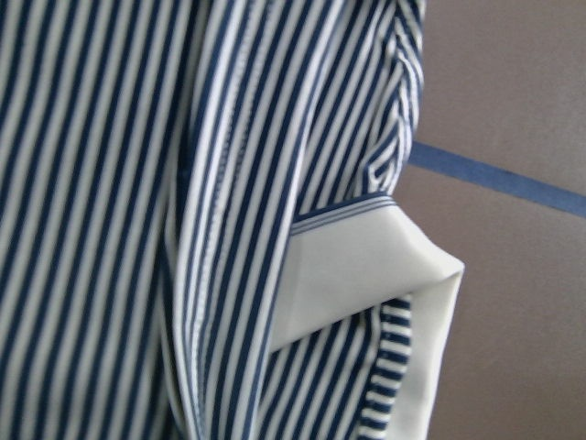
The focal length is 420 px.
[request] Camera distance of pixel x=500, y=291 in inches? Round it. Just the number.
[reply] 7
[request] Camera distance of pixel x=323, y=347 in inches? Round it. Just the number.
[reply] 6
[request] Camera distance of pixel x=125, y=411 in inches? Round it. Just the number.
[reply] 5
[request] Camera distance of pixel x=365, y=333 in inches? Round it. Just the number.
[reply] 6
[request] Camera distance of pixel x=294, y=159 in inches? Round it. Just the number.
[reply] 6
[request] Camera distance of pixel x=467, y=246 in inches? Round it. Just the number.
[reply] 7
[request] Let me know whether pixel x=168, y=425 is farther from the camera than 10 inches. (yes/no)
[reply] no
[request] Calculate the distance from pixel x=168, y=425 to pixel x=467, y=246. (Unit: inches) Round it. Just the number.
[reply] 5
